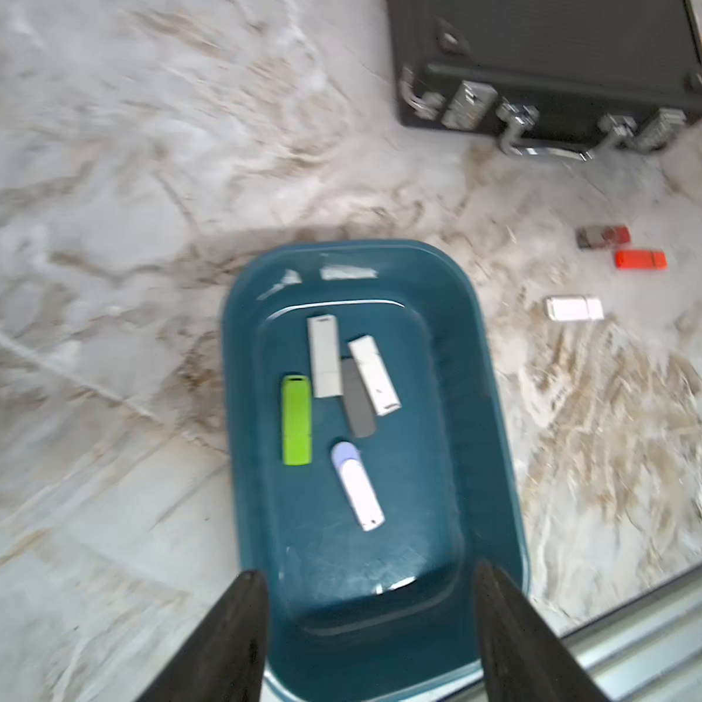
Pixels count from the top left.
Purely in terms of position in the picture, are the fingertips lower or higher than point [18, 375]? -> Lower
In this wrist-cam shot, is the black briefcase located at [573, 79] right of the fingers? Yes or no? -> Yes
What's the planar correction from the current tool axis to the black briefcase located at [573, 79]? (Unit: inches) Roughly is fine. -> Right by 6 in, up by 5 in
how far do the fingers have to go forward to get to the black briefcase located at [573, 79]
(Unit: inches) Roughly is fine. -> 13 in
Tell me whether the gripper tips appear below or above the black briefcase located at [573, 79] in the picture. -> Below
